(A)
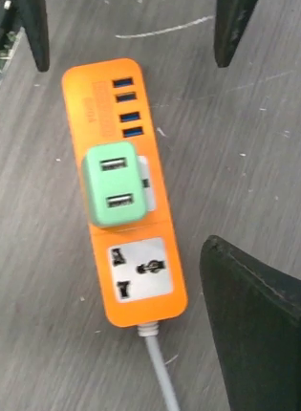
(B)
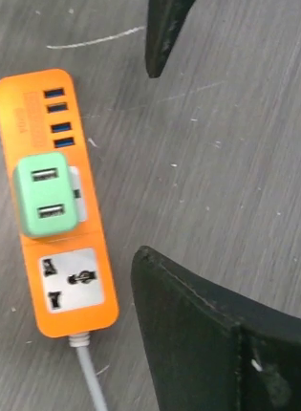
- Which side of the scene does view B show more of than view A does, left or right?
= right
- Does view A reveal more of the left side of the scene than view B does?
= yes
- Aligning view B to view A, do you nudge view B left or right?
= right
